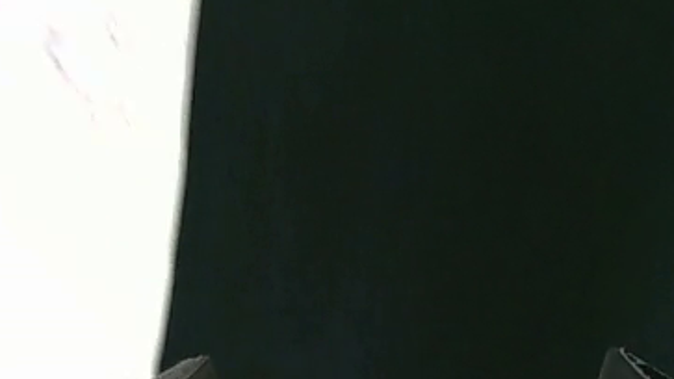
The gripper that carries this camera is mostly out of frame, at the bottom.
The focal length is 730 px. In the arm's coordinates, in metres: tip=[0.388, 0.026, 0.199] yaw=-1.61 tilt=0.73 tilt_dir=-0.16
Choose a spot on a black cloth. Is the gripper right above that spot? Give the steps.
Black cloth: pixel (548, 101)
Spot straight below the gripper: (363, 261)
Error right in the image ≈ 0.083 m
Error up in the image ≈ 0.071 m
Image right, in the arm's axes = (cos(yaw), sin(yaw)) = (cos(-1.61), sin(-1.61)) = (-0.039, -0.999)
Image up, in the arm's axes = (-sin(yaw), cos(yaw)) = (0.999, -0.039)
Move = error right × image right + error up × image up = 0.083 × (-0.039, -0.999) + 0.071 × (0.999, -0.039) = (0.068, -0.086) m
Goal = tip + move = (0.388, 0.026) + (0.068, -0.086) = (0.456, -0.060) m
Distance to move = √(0.068² + (-0.086)²) = 0.110 m
Lined up (within 0.02 m)? 0.110 ≥ 0.02, so no
